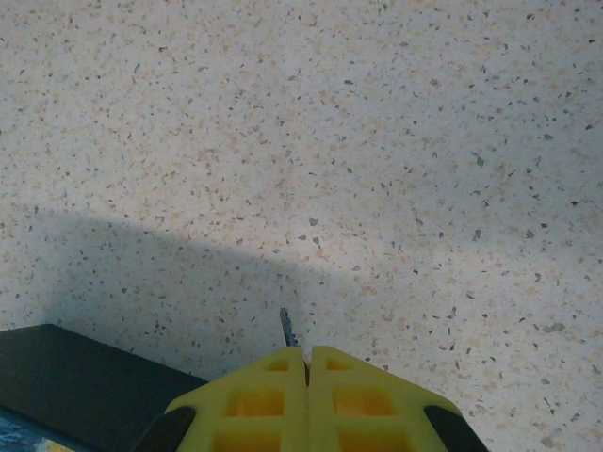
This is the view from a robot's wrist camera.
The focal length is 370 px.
The thin metal key @ (287,329) lies at roughly 17.0cm from the camera.
Measured point to point, the tin @ (74,382) and the speckled table @ (377,141) are 16.4cm apart.
Pixel (278,228) lies at roughly 17.9cm from the camera.
Depth-wise, of pixel (371,105) and the tin @ (74,382), the nearer is the tin @ (74,382).
